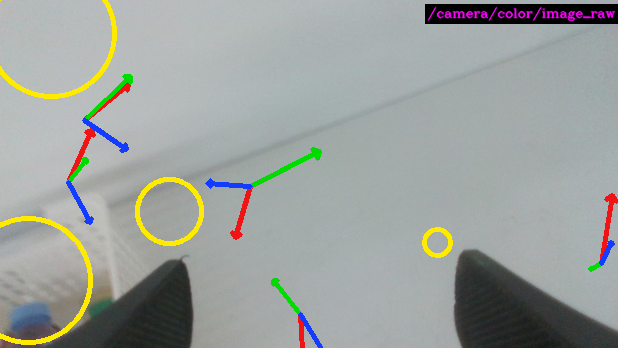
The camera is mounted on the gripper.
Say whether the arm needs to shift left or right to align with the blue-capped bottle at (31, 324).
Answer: left
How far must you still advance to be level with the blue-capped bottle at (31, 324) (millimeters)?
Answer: 216
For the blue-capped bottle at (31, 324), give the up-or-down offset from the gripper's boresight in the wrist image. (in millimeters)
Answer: 191 down
